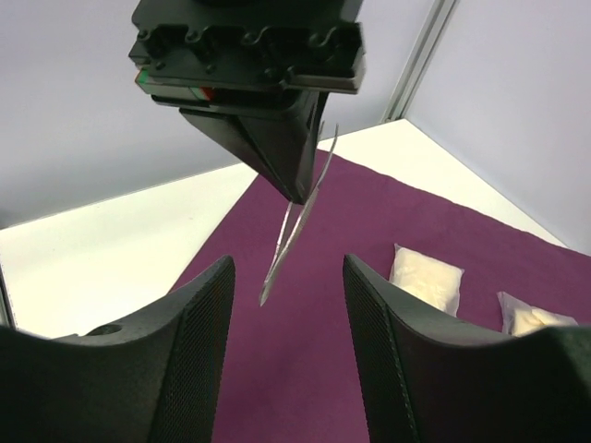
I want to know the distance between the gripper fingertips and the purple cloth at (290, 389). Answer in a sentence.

The purple cloth at (290, 389) sits 23.7 cm from the gripper's fingertips.

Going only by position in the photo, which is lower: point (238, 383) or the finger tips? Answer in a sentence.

Point (238, 383) is lower in the photo.

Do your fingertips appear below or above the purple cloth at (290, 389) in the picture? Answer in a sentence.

The fingertips appear above the purple cloth at (290, 389) in the picture.

